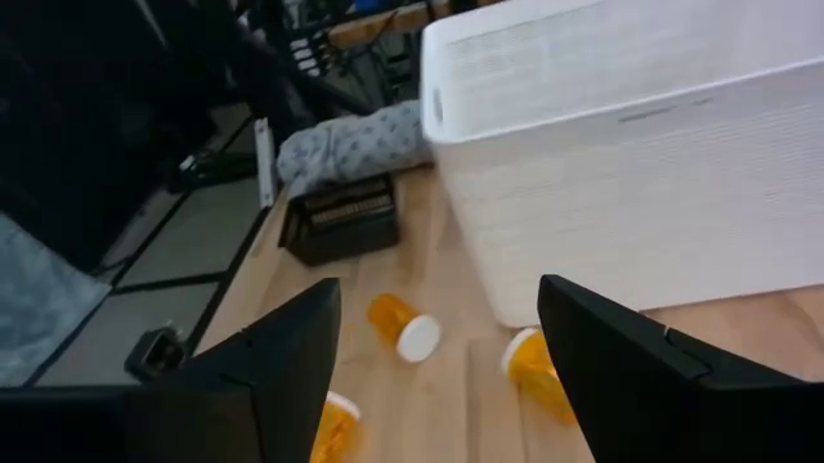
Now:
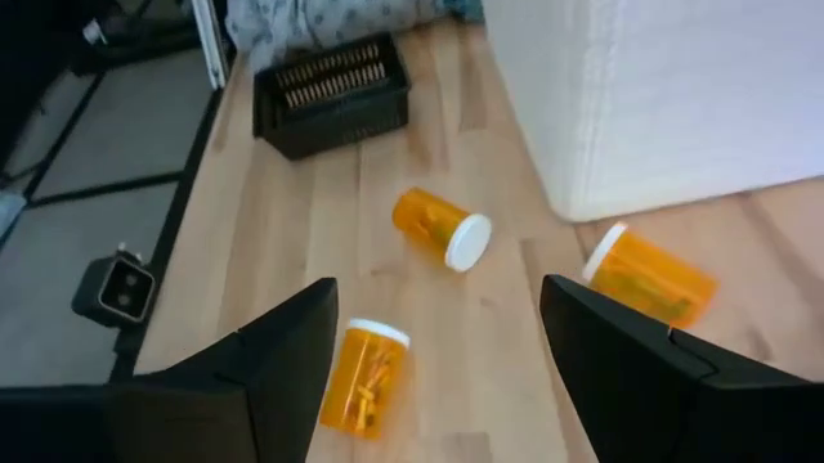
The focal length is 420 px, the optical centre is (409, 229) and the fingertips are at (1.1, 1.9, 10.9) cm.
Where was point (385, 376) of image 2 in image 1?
[339, 442]
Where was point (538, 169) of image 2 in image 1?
[483, 283]
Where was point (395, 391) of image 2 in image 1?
[345, 457]
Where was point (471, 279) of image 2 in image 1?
[421, 370]
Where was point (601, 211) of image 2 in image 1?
[528, 320]
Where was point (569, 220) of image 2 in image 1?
[506, 326]
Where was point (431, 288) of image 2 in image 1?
[389, 376]
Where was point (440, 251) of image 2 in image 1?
[394, 344]
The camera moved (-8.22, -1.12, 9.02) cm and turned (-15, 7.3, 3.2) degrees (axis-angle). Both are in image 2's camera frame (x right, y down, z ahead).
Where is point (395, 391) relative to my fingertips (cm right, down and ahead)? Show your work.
In image 1: (345, 457)
Lens distortion: small
Without the rotation = (345, 457) rotated by (15, -7.3, -3.2) degrees = (307, 338)
Parallax in x = 307 - 395 = -88 px
Pixels from centre = 307 - 409 = -102 px
Depth = (focal length · move right - pixels from centre · move ahead) / parallax = (420 · (-8.22) - (-102) · 9.02) / (-88) = (-3452.4 - (-920.04)) / (-88) = -2532.36 / (-88) = 28.8 cm
Right of the camera = (x - centre x) · depth / focal length = (395 - 409) · 28.8 / 420 = -1.0 cm
Down from the camera = (y - centre y) · depth / focal length = (391 - 229) · 28.8 / 420 = 11.1 cm
From the fingertips = (right, down, depth) - fingertips = (-1.0, 11.1, 28.8) - (1.1, 1.9, 10.9) = (-2.1, 9.2, 17.9) cm
Is that point where the fingertips would close? no
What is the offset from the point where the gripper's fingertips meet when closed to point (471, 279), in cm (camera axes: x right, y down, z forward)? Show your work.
In image 1: (421, 370)
Lens distortion: small
Without the rotation = (421, 370) rotated by (15, -7.3, -3.2) degrees = (372, 256)
Parallax in x = 372 - 471 = -99 px
Pixels from centre = 372 - 409 = -37 px
Depth = (focal length · move right - pixels from centre · move ahead) / parallax = (420 · (-8.22) - (-37) · 9.02) / (-99) = (-3452.4 - (-333.74)) / (-99) = -3118.66 / (-99) = 31.5 cm
Right of the camera = (x - centre x) · depth / focal length = (471 - 409) · 31.5 / 420 = 4.7 cm
Down from the camera = (y - centre y) · depth / focal length = (279 - 229) · 31.5 / 420 = 3.8 cm
From the fingertips = (right, down, depth) - fingertips = (4.7, 3.8, 31.5) - (1.1, 1.9, 10.9) = (3.6, 1.9, 20.6) cm
Is that point where the fingertips would close? no
